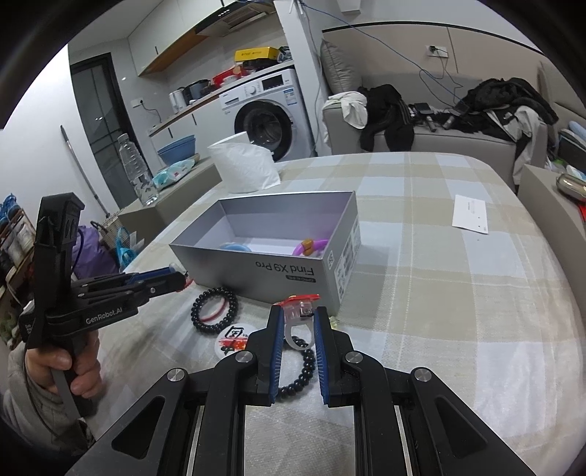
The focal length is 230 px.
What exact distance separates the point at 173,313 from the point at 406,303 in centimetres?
24.3

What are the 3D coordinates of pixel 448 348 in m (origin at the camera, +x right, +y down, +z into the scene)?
(0.107, 0.068, 0.127)

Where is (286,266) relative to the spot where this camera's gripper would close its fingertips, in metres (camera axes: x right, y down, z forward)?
(-0.010, -0.028, 0.030)

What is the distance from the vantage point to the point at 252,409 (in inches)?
5.15

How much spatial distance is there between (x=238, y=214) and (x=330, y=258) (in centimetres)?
17.3

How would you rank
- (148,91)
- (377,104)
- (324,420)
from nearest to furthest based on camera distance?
1. (324,420)
2. (377,104)
3. (148,91)

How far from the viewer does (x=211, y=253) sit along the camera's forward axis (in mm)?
188

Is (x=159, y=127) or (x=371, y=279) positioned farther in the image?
(x=159, y=127)

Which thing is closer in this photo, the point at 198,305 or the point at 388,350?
the point at 388,350

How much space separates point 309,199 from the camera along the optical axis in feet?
0.74

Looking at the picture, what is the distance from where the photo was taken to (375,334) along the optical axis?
0.16 meters

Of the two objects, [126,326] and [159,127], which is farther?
[159,127]

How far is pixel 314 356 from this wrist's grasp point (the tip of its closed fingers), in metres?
0.04

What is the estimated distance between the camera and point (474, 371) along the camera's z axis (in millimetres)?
106

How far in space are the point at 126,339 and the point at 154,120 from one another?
2.63m

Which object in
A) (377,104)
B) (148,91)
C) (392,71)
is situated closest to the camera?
(377,104)

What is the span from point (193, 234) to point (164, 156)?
2.156ft

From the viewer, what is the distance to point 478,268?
0.17 metres

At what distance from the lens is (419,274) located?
18.6 centimetres

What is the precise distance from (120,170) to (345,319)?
254.7cm

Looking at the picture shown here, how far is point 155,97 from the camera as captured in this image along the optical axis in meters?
1.68

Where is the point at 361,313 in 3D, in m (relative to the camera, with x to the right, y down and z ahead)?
(0.050, 0.048, 0.174)

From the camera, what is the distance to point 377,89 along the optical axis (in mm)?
1048

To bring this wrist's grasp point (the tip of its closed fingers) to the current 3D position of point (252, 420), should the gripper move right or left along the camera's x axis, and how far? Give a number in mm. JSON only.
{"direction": "left", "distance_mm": 34}

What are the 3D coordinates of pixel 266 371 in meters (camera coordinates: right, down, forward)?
(-0.011, 0.040, 0.070)

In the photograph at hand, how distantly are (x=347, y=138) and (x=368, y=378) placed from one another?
48.20 inches

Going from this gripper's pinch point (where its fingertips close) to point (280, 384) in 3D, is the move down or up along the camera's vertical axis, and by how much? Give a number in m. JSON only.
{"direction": "down", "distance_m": 0.057}
